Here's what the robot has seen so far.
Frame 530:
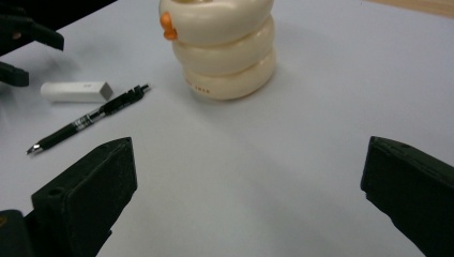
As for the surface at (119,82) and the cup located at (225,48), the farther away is the surface at (119,82).
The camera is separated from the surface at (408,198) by 7.0 cm.
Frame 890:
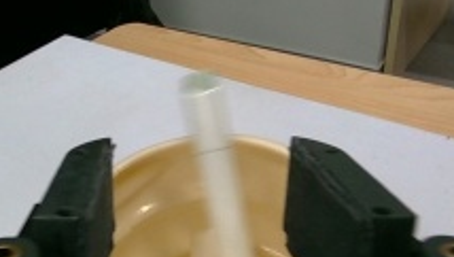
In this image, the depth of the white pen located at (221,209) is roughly 17.0 cm.
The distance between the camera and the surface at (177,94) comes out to 39.4 cm.
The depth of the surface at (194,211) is 18.5 cm.
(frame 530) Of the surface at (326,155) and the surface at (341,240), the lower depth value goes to the surface at (341,240).
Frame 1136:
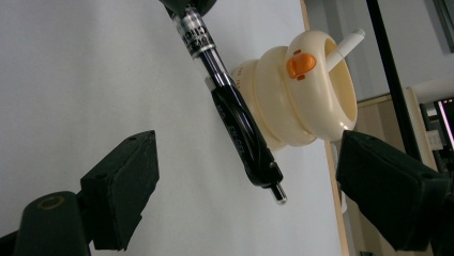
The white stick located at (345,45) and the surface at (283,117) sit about 9.4 cm from each other.
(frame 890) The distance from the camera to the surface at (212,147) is 16.6 cm.
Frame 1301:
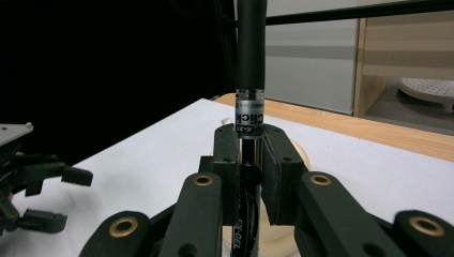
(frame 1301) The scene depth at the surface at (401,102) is 165.2 cm.
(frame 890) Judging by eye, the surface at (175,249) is 18.8 cm from the camera.
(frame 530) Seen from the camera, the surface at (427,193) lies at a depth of 6.5 cm.
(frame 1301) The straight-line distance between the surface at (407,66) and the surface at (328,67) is 39.2 cm.
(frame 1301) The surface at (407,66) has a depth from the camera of 118.3 cm.
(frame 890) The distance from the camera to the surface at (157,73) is 42.9 cm.
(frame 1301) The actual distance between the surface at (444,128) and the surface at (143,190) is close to 169.0 cm.
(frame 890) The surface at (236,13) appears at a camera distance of 166.6 cm.
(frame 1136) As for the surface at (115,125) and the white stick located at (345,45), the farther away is the white stick located at (345,45).
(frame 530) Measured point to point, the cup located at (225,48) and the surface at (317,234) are 15.4 cm apart.
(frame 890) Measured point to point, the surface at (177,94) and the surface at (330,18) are 121.2 cm apart.
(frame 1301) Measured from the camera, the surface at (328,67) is 142.9 cm away.
